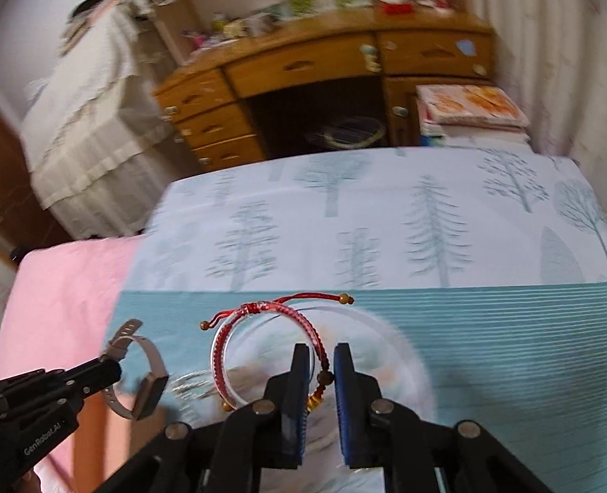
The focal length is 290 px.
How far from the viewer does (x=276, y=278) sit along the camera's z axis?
286 mm

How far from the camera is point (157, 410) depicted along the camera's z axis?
0.227 m

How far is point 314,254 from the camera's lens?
0.944 ft

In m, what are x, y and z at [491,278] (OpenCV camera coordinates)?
(0.169, 0.025, 0.213)

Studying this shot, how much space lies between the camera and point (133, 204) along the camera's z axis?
1337mm

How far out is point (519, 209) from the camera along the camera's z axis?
0.241m

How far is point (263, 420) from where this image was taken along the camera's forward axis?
0.065m

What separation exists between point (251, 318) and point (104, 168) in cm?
136.3

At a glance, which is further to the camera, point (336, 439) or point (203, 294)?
point (203, 294)

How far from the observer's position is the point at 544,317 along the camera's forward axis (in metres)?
0.175

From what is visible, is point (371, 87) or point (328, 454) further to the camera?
point (371, 87)

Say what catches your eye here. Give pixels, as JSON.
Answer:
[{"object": "red braided bracelet", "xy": [268, 325]}]

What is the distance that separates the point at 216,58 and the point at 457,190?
95.1 centimetres

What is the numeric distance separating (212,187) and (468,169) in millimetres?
360

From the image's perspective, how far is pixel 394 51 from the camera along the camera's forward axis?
2.109 ft

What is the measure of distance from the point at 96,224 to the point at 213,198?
1.672 meters

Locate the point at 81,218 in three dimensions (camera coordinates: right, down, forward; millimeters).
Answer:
(-1539, -244, 1511)

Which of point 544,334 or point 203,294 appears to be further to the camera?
point 203,294
